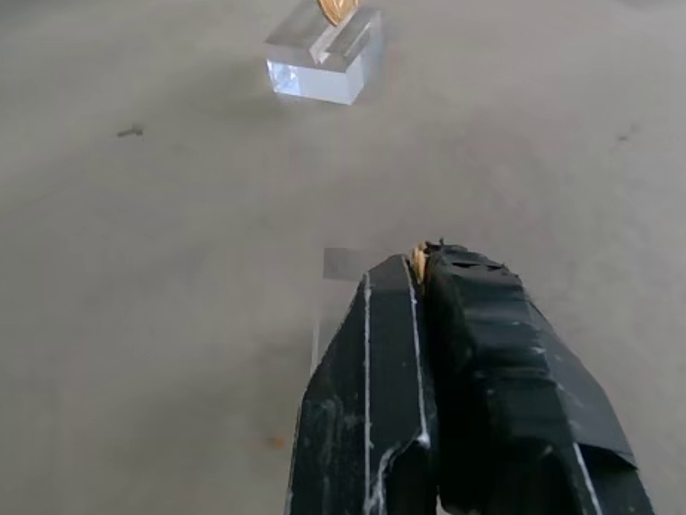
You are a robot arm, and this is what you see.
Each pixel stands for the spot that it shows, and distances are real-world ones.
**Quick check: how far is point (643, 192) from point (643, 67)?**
58 millimetres

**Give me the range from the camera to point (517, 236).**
148 millimetres

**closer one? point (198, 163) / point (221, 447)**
point (221, 447)

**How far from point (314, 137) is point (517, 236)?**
71 millimetres

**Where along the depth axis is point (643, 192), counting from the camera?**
152 millimetres

